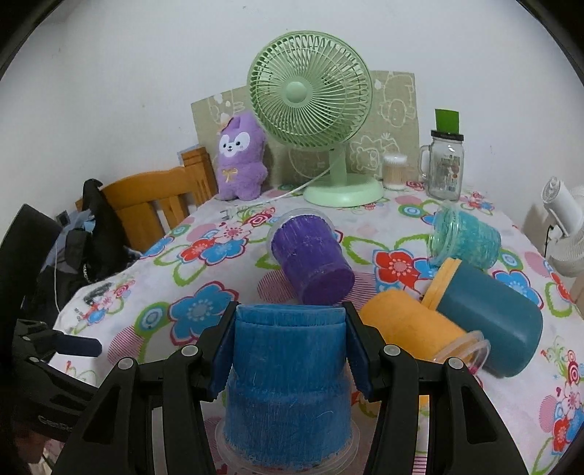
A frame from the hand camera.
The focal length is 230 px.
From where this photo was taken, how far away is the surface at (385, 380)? 6.4 centimeters
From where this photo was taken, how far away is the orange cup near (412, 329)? 10.7 centimeters
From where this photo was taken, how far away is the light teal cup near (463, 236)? 18.2 centimeters
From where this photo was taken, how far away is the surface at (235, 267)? 29.2 centimeters
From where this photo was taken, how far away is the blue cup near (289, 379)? 7.7 centimeters
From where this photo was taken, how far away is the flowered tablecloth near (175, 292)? 26.4 centimeters
